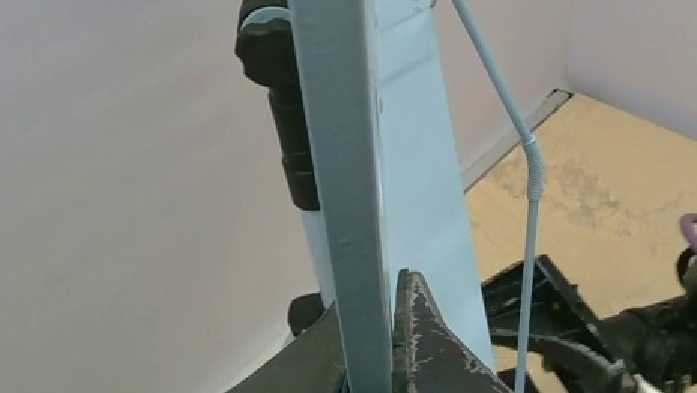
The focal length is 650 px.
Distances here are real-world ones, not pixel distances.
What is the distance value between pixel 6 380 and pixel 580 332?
1.457ft

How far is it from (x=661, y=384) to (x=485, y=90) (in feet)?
1.792

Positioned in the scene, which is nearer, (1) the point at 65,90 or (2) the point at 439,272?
(2) the point at 439,272

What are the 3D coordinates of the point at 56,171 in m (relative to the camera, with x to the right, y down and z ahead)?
(-0.209, -0.018, 0.492)

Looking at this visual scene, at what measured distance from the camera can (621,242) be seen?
77.6cm

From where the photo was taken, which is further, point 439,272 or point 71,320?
point 71,320

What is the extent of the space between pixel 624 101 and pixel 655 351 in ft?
2.248

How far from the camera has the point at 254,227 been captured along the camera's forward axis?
0.664 meters

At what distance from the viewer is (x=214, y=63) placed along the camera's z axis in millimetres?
543

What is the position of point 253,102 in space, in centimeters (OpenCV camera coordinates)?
(-8.3, -8.4, 58.9)

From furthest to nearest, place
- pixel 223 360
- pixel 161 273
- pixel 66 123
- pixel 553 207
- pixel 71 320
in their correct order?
pixel 553 207 → pixel 223 360 → pixel 161 273 → pixel 71 320 → pixel 66 123

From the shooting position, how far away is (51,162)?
19.17 inches

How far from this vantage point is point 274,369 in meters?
0.090

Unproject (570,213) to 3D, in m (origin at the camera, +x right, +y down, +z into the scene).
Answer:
(0.291, 0.023, 0.819)

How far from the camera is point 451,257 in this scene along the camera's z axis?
26.5cm

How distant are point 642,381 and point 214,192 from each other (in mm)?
398

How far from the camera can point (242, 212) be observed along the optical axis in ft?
2.099

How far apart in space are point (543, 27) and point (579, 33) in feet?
0.349

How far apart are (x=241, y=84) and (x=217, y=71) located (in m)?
0.030

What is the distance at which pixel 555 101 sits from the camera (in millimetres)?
992

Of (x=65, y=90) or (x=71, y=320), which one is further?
(x=71, y=320)

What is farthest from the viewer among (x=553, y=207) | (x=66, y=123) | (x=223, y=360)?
(x=553, y=207)

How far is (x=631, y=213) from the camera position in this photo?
2.638 ft
